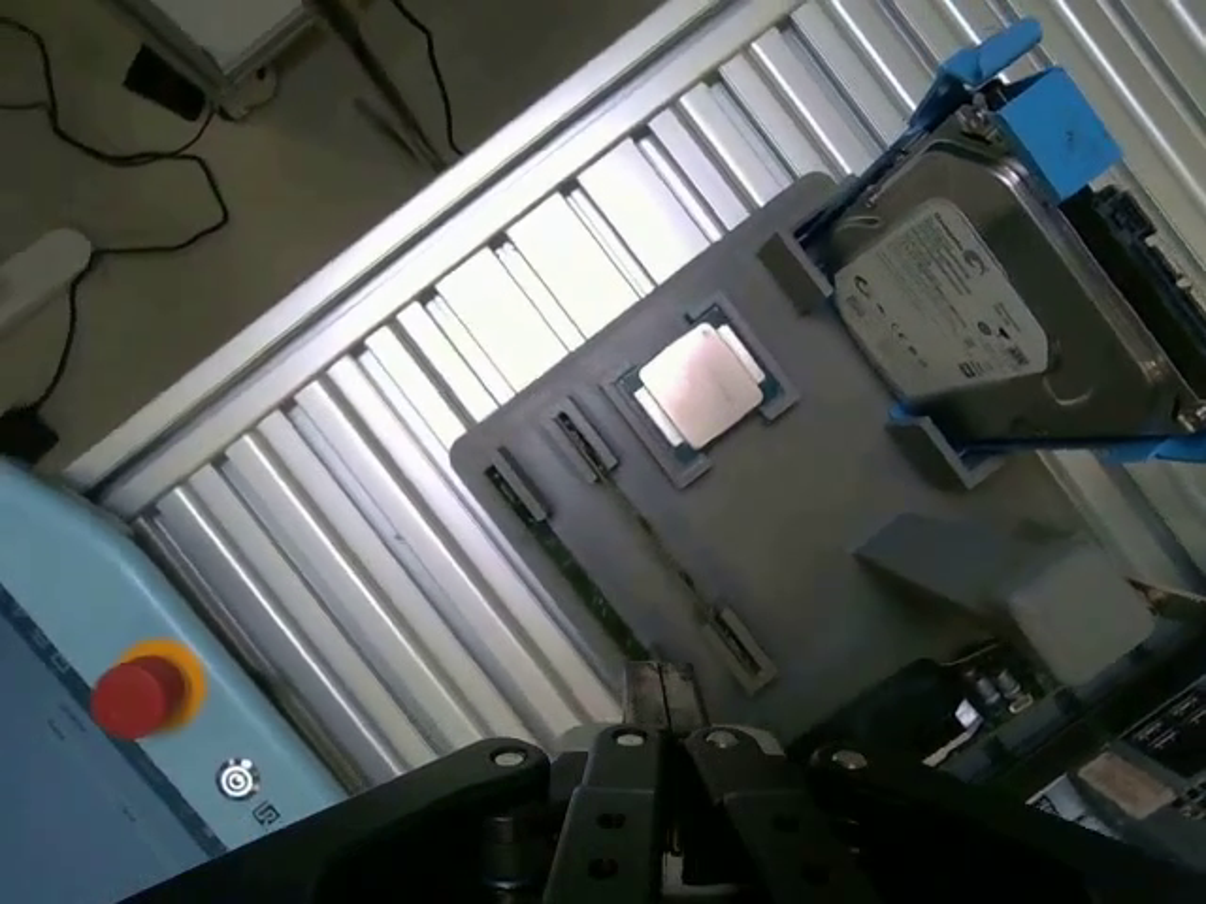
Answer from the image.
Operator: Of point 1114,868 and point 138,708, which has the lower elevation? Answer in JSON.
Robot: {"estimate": "point 138,708"}
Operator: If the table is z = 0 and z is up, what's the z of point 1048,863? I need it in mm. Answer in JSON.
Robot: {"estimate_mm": 254}
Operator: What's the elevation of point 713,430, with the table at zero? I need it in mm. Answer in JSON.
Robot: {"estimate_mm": 24}
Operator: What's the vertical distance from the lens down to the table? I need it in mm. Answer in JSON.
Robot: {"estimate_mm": 333}
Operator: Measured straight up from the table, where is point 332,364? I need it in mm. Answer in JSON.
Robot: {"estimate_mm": 0}
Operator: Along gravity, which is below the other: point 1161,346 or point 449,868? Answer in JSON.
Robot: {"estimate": "point 1161,346"}
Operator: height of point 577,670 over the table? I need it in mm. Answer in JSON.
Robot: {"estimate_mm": 0}
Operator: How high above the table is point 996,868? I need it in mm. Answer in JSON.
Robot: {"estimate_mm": 249}
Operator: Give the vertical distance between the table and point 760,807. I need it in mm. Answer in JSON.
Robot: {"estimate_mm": 247}
